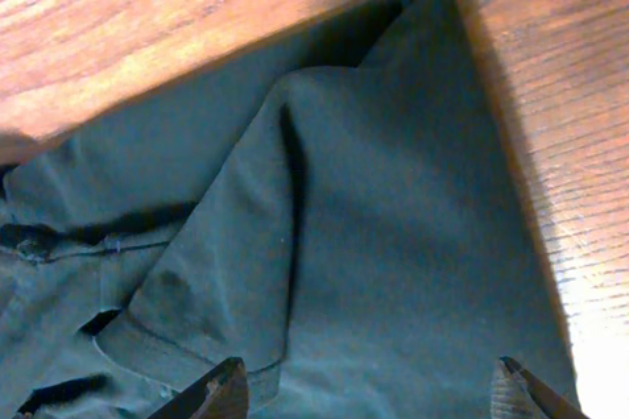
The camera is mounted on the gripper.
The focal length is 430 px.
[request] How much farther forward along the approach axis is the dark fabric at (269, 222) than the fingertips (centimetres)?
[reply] 9.7 cm.
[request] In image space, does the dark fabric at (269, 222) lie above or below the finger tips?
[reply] Above.
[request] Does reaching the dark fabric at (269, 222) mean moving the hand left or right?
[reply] Left.
